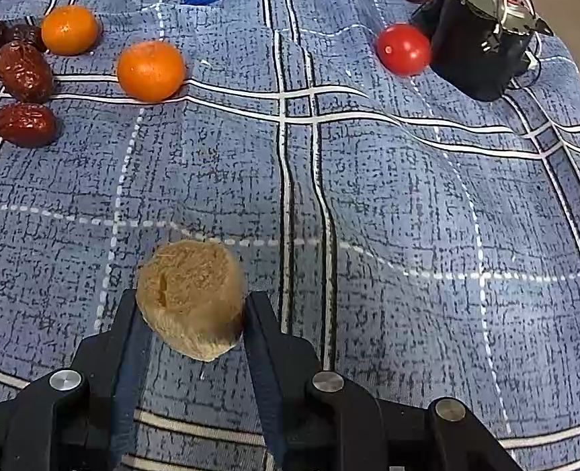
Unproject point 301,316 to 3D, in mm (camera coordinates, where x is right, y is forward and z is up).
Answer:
(5, 143, -28)

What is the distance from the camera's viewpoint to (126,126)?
0.579 feet

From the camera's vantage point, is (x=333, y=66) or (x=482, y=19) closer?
(x=482, y=19)

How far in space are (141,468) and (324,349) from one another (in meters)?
0.071

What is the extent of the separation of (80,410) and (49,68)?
0.609ft

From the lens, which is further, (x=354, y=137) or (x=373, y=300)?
(x=354, y=137)

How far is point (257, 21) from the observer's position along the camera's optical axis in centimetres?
22.6

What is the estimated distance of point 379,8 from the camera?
0.832 ft

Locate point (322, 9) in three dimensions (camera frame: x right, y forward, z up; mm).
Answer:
(29, 244, 147)

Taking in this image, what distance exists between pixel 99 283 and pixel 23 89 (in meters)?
0.112

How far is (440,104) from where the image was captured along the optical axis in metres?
0.214

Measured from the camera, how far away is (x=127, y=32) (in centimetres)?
21.2

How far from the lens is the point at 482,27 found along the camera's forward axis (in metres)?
0.180

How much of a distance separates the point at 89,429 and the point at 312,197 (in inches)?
4.89

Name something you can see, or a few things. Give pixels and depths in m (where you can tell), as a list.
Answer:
- black container [483,47]
- tan chunk [191,299]: 0.097 m

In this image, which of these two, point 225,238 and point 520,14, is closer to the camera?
point 225,238

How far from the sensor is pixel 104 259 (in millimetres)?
146

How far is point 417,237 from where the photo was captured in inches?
6.58
